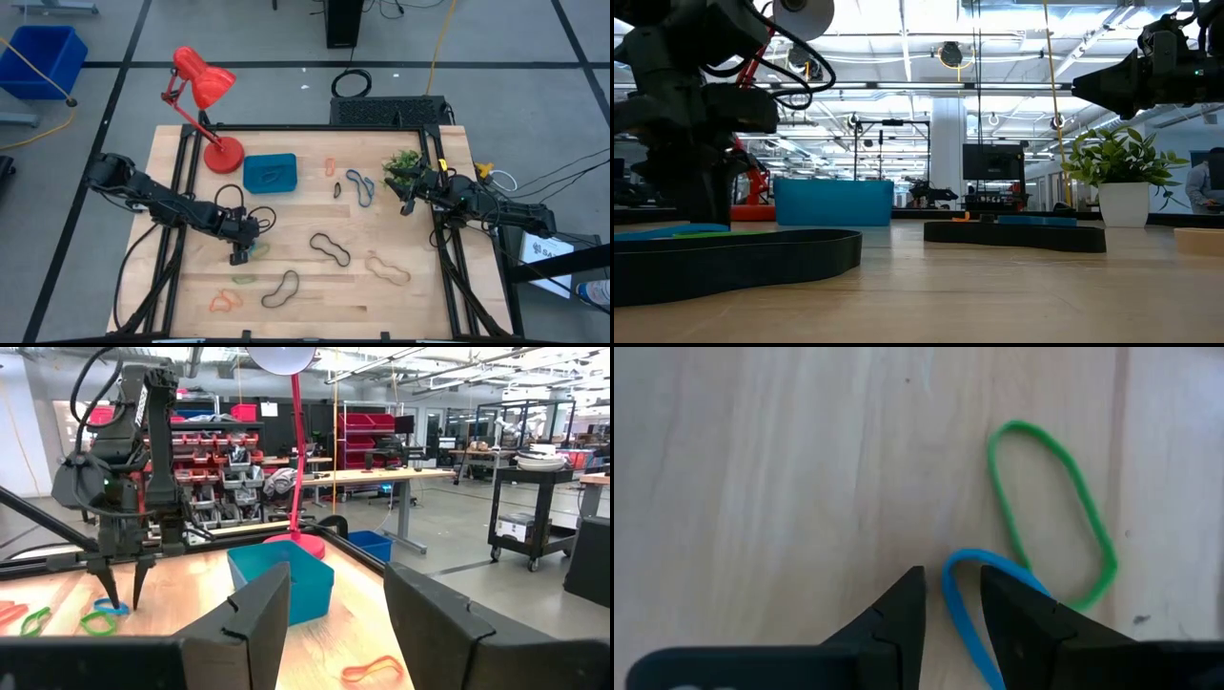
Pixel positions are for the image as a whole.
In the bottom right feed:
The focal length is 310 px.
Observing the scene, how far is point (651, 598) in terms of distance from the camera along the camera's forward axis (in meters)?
0.10

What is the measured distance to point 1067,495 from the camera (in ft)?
0.37

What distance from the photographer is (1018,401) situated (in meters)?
0.11

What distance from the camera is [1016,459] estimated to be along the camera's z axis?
0.11 m

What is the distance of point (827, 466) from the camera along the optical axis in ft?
0.35

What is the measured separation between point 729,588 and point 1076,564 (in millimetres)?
123

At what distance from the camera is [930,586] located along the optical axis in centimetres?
10.9

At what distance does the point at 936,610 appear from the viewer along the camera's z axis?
0.11 m

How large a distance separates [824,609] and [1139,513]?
0.398 feet

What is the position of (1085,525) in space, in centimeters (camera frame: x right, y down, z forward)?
(6.1, 0.1, 11.4)

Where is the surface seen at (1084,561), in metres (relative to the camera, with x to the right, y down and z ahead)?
(0.060, 0.015, 0.114)

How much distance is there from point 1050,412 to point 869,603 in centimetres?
9.7

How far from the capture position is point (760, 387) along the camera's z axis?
0.352 feet

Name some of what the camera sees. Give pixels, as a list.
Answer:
- green band (1055, 510)
- blue band (968, 606)

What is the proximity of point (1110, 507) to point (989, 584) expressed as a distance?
0.197 feet
